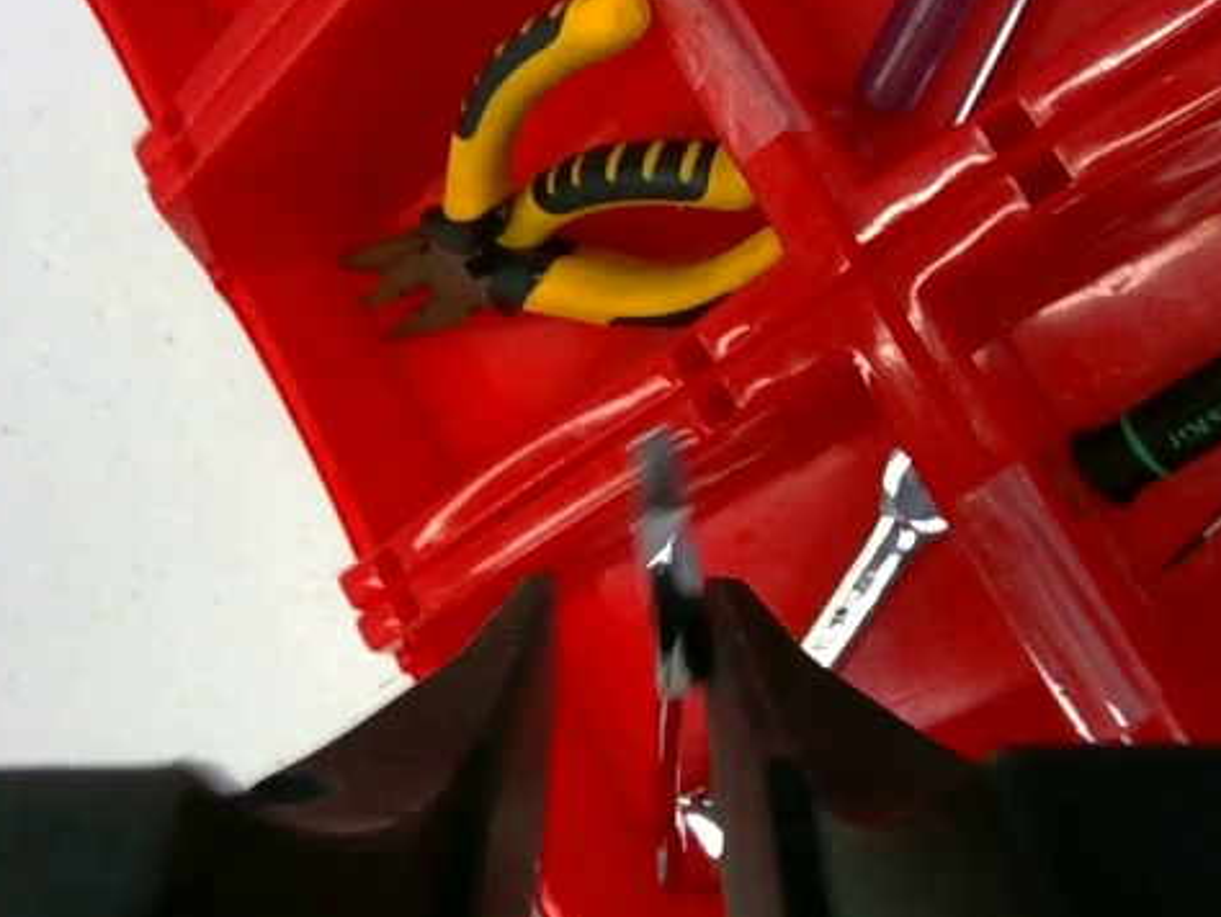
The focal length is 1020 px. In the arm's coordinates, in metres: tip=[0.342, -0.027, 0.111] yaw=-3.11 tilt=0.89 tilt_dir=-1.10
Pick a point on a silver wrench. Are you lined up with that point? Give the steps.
Silver wrench: pixel (671, 570)
Going straight down, the gripper lands at: (851, 511)
Offset right in the image ≈ 0.008 m (measured parallel to the ground, though from here the point appears left of the landing spot)
Offset up in the image ≈ 0.006 m (measured parallel to the ground, though from here the point appears below the landing spot)
Image right, in the arm's axes = (cos(yaw), sin(yaw)) = (cos(-3.11), sin(-3.11)) = (-1.000, -0.032)
Image up, in the arm's axes = (-sin(yaw), cos(yaw)) = (0.032, -1.000)
Move = offset right × image right + offset up × image up = 0.008 × (-1.000, -0.032) + 0.006 × (0.032, -1.000) = (-0.008, -0.006) m
Target = tip + move = (0.342, -0.027) + (-0.008, -0.006) = (0.334, -0.033) m
Distance to move = √((-0.008)² + (-0.006)²) = 0.010 m
Lined up (within 0.02 m)? 0.010 < 0.02, so yes
